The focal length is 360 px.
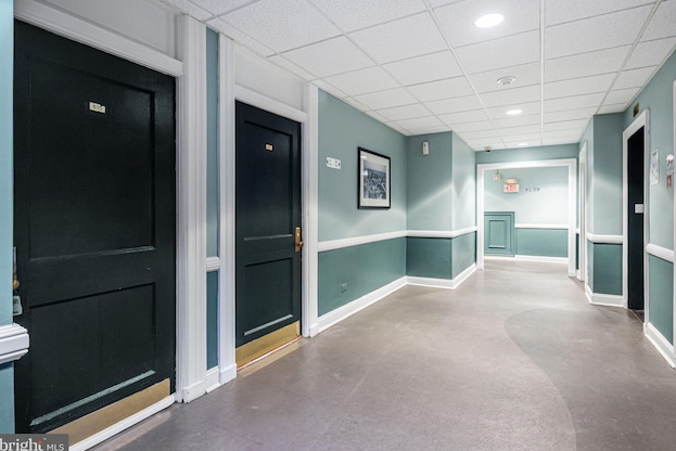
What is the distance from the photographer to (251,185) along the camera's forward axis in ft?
10.1

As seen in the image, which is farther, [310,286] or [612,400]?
[310,286]

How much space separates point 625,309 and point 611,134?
2.37m

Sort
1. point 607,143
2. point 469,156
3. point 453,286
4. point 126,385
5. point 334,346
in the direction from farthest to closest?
point 469,156
point 453,286
point 607,143
point 334,346
point 126,385

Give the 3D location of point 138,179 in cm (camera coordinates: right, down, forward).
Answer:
(-122, -28, 225)

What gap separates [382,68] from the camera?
11.1 feet

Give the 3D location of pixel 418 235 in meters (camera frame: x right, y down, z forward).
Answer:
(1.40, 0.18, 6.36)

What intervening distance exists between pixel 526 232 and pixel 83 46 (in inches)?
395

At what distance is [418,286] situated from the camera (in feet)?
20.4

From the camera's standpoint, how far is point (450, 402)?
246cm

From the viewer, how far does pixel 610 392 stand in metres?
2.57

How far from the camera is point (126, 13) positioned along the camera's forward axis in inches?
84.9

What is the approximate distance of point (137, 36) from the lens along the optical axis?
222 cm

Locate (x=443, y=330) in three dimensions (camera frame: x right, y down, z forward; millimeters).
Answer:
(1153, 1148, 3982)

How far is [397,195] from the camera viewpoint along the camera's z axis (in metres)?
6.07

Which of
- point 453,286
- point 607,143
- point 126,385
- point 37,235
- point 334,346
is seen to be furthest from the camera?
point 453,286

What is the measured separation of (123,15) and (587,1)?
2.82m

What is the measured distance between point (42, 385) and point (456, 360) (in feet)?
9.38

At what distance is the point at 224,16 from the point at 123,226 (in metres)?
1.54

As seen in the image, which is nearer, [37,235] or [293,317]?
[37,235]

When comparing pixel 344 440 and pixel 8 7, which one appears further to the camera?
pixel 344 440

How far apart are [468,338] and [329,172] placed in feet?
7.52

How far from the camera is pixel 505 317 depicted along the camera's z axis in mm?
4454
